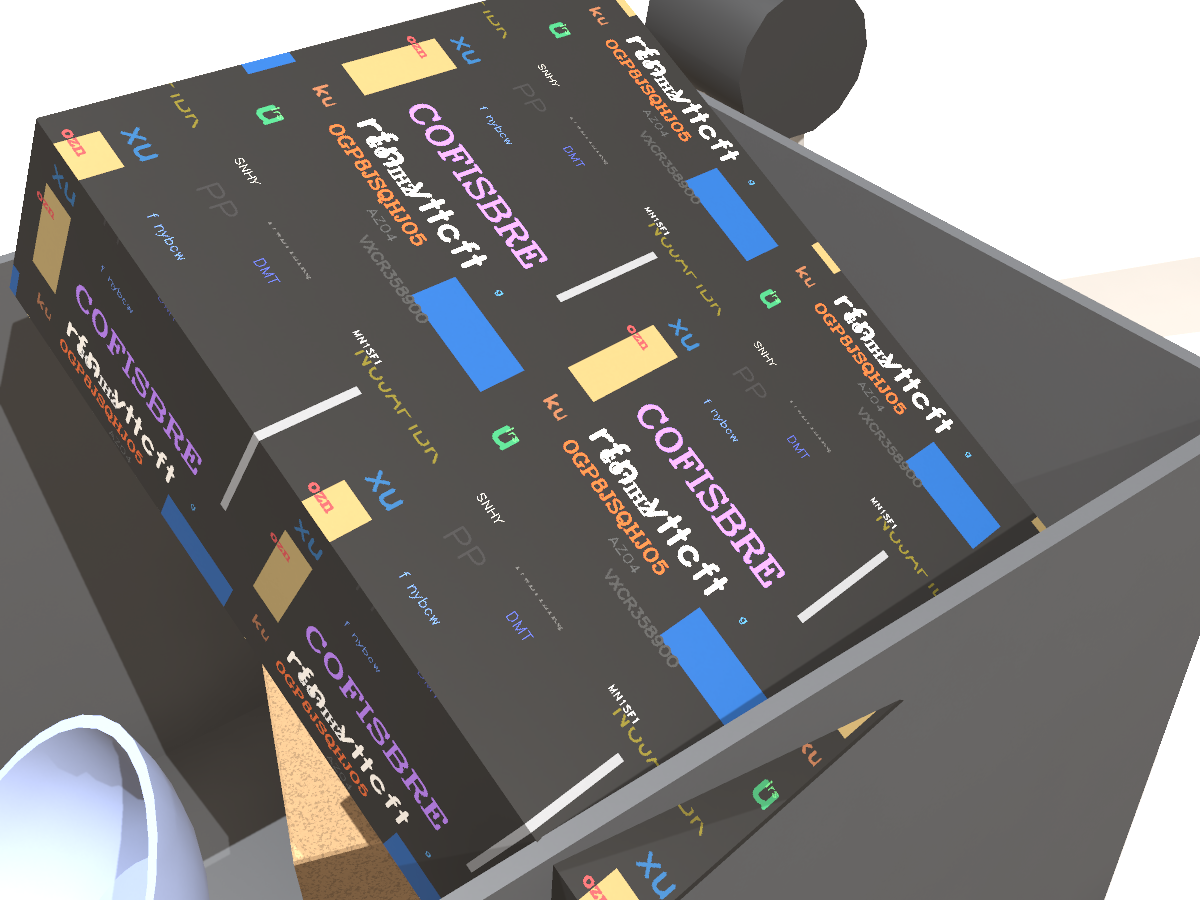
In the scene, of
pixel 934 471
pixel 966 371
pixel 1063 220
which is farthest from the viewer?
pixel 1063 220

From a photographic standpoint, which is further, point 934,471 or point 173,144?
point 934,471

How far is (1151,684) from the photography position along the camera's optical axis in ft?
1.248

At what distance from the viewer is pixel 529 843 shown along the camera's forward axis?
0.243m

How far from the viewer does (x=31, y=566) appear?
452 millimetres

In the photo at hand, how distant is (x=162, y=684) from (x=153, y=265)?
287 mm

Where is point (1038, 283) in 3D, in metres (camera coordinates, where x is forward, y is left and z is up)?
(0.376, -0.119, 0.045)

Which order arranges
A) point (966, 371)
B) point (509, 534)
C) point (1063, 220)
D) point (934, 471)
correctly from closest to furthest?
1. point (509, 534)
2. point (934, 471)
3. point (966, 371)
4. point (1063, 220)

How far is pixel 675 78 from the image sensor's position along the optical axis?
13.94 inches

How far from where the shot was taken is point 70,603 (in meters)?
0.469

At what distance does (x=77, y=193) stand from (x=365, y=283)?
5.7 centimetres

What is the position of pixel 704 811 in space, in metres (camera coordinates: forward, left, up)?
(0.257, -0.019, -0.067)

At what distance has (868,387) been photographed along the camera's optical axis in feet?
1.083

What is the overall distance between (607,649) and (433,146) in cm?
12.0

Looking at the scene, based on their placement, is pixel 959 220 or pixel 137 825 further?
pixel 959 220

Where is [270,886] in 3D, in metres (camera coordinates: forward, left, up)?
(0.485, 0.115, -0.152)

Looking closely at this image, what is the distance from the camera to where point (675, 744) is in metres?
0.261

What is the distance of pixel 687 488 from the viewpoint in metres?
0.292

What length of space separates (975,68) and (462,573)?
0.857 meters

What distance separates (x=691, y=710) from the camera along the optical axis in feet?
0.874

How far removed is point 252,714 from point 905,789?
30.9cm

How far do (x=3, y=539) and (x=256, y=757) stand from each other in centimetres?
13.8
